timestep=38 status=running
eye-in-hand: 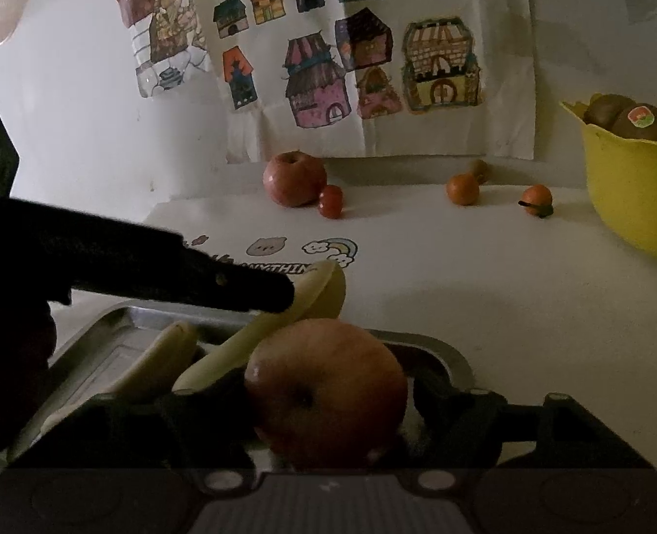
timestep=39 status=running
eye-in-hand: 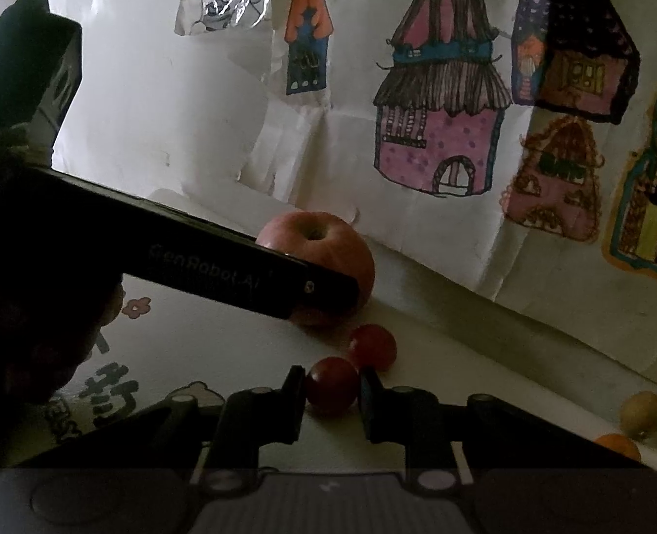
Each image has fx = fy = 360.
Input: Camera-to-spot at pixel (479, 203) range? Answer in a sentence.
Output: I'd estimate 16.7 cm.
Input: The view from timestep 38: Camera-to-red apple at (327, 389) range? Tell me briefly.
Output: 10.2 cm or so.
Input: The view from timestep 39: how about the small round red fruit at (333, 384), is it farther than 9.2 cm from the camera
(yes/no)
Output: Yes.
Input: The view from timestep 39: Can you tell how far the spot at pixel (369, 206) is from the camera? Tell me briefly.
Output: About 21.4 cm.
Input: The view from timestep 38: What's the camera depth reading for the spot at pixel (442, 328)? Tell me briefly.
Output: Maybe 20.8 cm.
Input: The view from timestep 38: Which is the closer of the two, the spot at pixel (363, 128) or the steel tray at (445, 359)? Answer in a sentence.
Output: The steel tray at (445, 359) sits closer.
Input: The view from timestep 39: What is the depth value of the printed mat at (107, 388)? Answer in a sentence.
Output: I'd say 15.6 cm.
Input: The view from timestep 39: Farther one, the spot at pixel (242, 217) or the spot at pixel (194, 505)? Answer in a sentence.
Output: The spot at pixel (242, 217) sits farther back.
